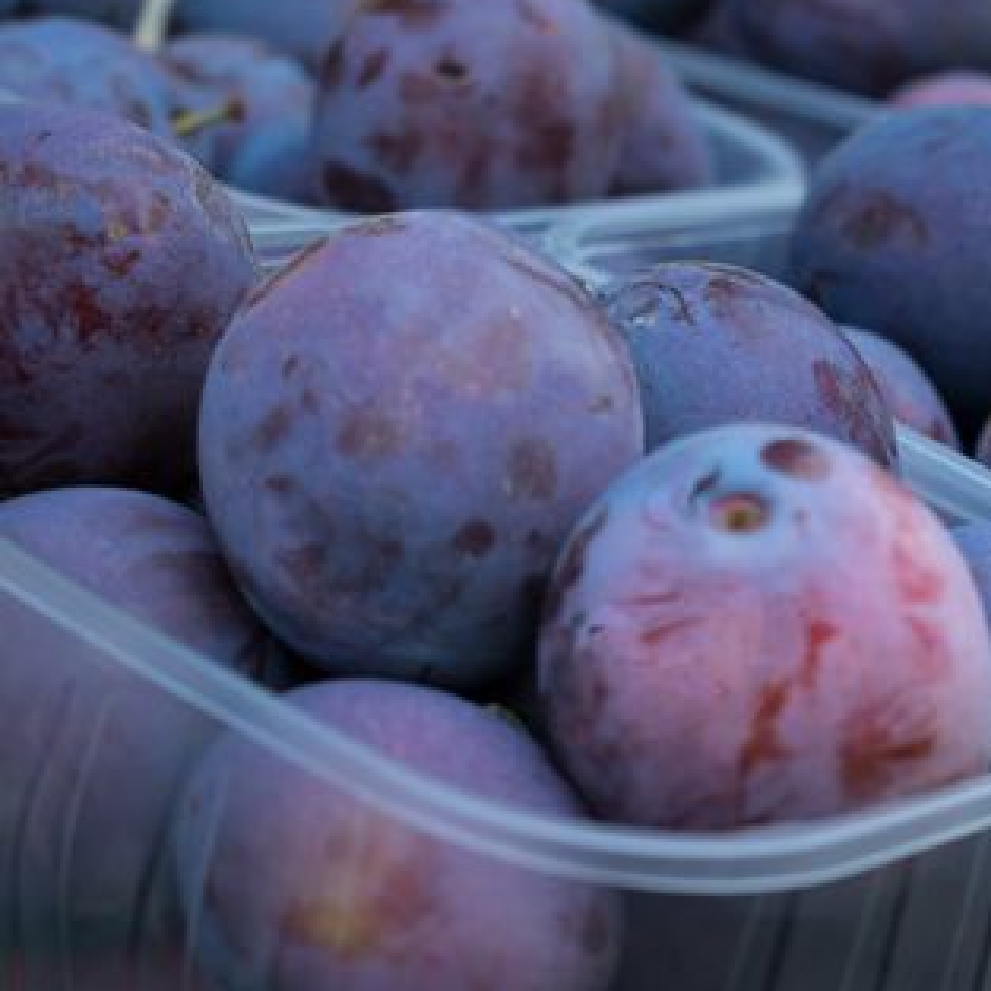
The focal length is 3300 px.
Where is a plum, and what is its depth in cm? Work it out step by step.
Position in the image: (410, 441)
Edge pixels: (334, 669), (486, 226)
Size in the image = √((486 − 334)² + (669 − 226)²) = 468 px
Actual size ≈ 4.8 cm
Distance from the camera = focal length × actual size / size in the image = 3300 × 4.8 / 468 = 33.8 cm
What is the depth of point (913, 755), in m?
0.327
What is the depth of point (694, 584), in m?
0.325
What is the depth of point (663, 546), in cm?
32.6
